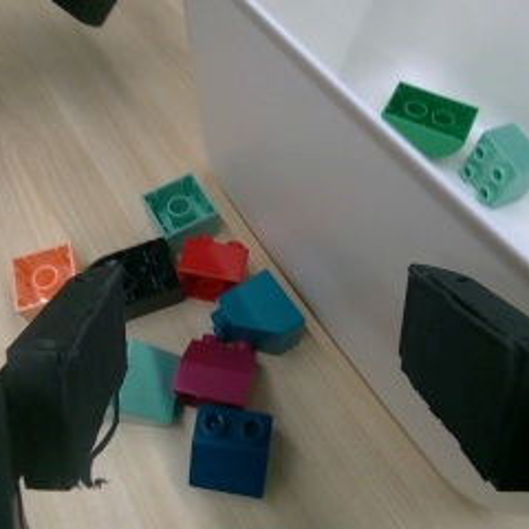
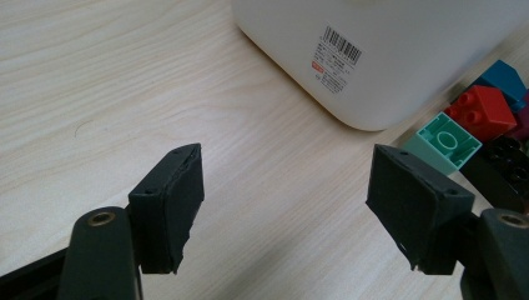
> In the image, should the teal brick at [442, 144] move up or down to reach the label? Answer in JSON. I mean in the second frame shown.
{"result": "up"}
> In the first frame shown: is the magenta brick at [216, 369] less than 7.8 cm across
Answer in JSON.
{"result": true}
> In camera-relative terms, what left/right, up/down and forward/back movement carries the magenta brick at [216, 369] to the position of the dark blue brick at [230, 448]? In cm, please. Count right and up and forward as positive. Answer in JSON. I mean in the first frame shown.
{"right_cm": 1, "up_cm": -3, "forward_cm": -1}
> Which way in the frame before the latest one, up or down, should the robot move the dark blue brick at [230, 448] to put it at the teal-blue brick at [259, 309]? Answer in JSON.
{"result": "up"}
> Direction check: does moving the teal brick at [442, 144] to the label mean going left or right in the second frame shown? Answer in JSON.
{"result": "left"}
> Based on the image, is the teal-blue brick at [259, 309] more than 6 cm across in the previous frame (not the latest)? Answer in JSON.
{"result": false}
